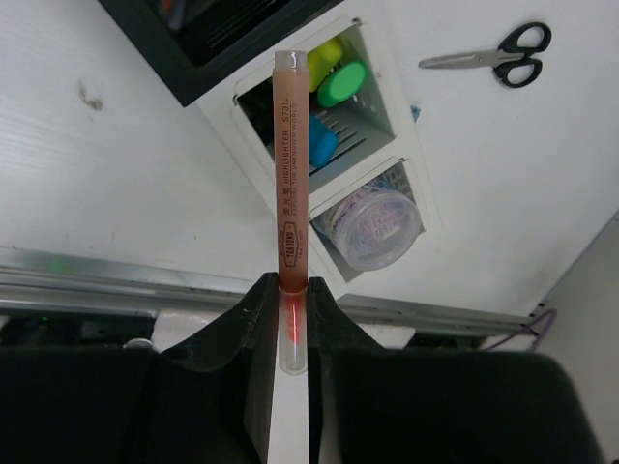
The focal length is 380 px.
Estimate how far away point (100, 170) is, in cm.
30.2
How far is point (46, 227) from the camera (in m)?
0.309
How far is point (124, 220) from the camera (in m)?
0.332
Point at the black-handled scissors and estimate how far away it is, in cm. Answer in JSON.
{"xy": [510, 57], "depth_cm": 39.1}
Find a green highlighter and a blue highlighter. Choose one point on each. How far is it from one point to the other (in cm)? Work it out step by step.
Green highlighter: at (344, 82), depth: about 20.9 cm
Blue highlighter: at (323, 139), depth: about 23.3 cm
Offset in the image plane: about 2.8 cm
Depth offset = 23.3 - 20.9 = 2.4 cm
Straight-line distance = sqrt(offset in the image plane^2 + depth offset^2) = sqrt(2.8^2 + 2.4^2) = 3.7 cm
